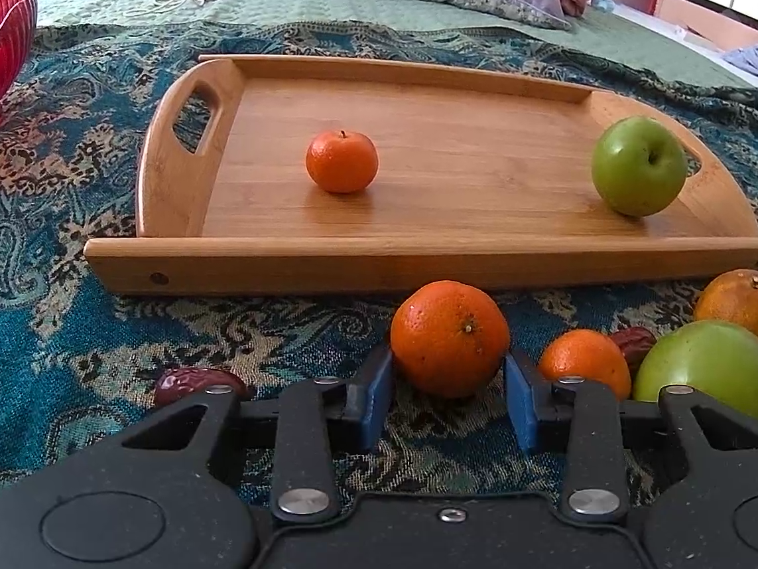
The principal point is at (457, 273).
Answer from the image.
Input: so where's the large green apple relative to the camera? x, y, z please, in centimeters, axes x forward, y left, z up.
Output: (13.2, -7.9, -4.2)
